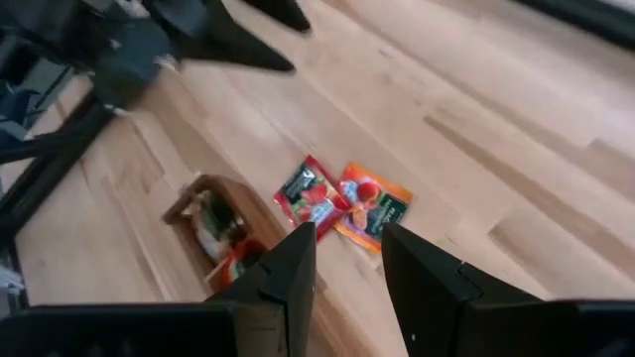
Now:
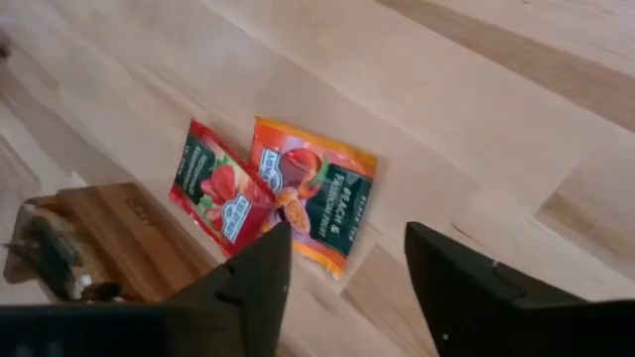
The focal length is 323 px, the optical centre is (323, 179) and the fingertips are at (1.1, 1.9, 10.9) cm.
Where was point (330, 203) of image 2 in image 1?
[382, 214]
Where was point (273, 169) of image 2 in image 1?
[352, 191]
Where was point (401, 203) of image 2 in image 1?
[420, 219]
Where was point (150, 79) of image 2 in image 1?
[283, 131]
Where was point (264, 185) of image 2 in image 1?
[345, 198]
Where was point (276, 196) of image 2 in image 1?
[351, 206]
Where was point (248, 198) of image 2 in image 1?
[333, 204]
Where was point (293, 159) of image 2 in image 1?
[365, 187]
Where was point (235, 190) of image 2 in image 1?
[325, 198]
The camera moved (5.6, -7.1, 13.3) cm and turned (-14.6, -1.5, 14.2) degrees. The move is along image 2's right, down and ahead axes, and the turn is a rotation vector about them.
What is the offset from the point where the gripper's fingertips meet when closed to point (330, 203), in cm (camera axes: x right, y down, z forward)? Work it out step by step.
Match in image 1: (382, 214)
Lens distortion: small
Corrected for the turn = (382, 214) rotated by (14.6, 1.5, -14.2) degrees = (388, 115)
Parallax in y = 115 − 203 = -88 px
Pixels from centre = 115 − 179 = -64 px
Depth = (focal length × move down − pixels from centre × move ahead) ÷ parallax = (323 × (-7.1) − (-64) × 13.3) ÷ (-88) = (-2293.3 − (-851.2)) ÷ (-88) = -1442.1 ÷ (-88) = 16.4 cm
Right of the camera = (x − centre x) × depth ÷ focal length = (330 − 323) × 16.4 ÷ 323 = 0.4 cm
Down from the camera = (y − centre y) × depth ÷ focal length = (203 − 179) × 16.4 ÷ 323 = 1.2 cm
Offset = (right, down, depth) − fingertips = (0.4, 1.2, 16.4) − (1.1, 1.9, 10.9) = (-0.7, -0.7, 5.5) cm
If I closed now, would that point be between the fingertips? no
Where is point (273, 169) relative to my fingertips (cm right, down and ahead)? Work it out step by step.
Match in image 1: (352, 191)
Lens distortion: small
Corrected for the turn = (352, 191) rotated by (14.6, 1.5, -14.2) degrees = (353, 99)
Parallax in x = 353 − 273 = 80 px
Pixels from centre = 353 − 323 = 30 px
Depth = (focal length × move right − pixels from centre × move ahead) ÷ parallax = (323 × 5.6 − 30 × 13.3) ÷ 80 = (1808.8 − 399) ÷ 80 = 1409.8 ÷ 80 = 17.6 cm
Right of the camera = (x − centre x) × depth ÷ focal length = (273 − 323) × 17.6 ÷ 323 = -2.7 cm
Down from the camera = (y − centre y) × depth ÷ focal length = (169 − 179) × 17.6 ÷ 323 = -0.5 cm
Offset = (right, down, depth) − fingertips = (-2.7, -0.5, 17.6) − (1.1, 1.9, 10.9) = (-3.8, -2.4, 6.7) cm
If I closed now, would that point be between the fingertips? no
